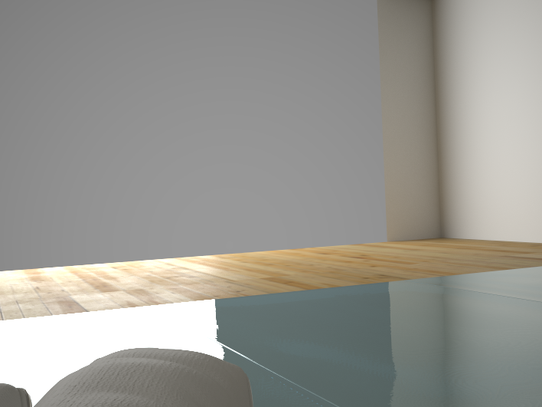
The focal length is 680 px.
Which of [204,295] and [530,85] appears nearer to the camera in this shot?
[204,295]

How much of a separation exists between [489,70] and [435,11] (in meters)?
1.05

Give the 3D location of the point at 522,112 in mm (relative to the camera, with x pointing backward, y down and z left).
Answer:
(-6046, -788, -2175)

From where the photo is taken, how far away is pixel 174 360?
408mm

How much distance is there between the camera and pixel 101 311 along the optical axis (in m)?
3.08

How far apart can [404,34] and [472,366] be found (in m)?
5.56

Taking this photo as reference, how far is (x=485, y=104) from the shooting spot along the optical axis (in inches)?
254

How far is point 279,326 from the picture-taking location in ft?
8.38

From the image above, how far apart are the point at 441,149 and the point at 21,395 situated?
22.5 ft

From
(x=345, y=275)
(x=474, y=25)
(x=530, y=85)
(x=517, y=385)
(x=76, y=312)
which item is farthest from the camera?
(x=474, y=25)

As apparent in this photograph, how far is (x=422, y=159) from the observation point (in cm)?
703

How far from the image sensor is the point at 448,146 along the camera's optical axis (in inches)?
274

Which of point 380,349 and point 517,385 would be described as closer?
point 517,385

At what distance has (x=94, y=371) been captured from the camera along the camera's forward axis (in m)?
0.36

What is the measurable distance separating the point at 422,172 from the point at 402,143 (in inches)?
14.8

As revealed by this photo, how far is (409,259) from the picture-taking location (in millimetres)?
4955

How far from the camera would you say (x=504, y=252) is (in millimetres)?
5182

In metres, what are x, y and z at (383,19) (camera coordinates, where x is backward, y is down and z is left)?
(-6.86, -1.82, -1.11)

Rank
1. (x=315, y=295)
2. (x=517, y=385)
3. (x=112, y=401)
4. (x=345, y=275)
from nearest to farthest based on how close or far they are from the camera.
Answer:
1. (x=112, y=401)
2. (x=517, y=385)
3. (x=315, y=295)
4. (x=345, y=275)

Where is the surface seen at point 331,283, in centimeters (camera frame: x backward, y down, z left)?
(-375, 44, -33)

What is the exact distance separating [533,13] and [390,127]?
1.65 meters

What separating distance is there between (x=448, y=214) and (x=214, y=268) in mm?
3080

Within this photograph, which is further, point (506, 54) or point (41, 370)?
point (506, 54)
